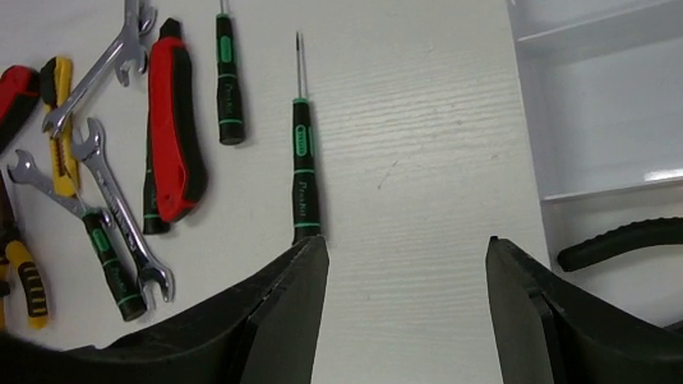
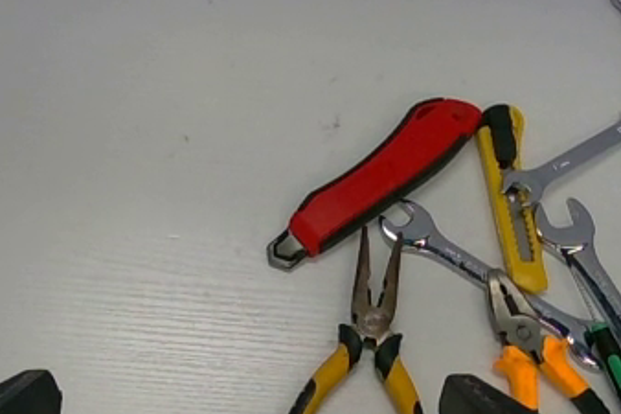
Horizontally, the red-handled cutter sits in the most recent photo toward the right.
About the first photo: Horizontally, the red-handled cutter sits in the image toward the left.
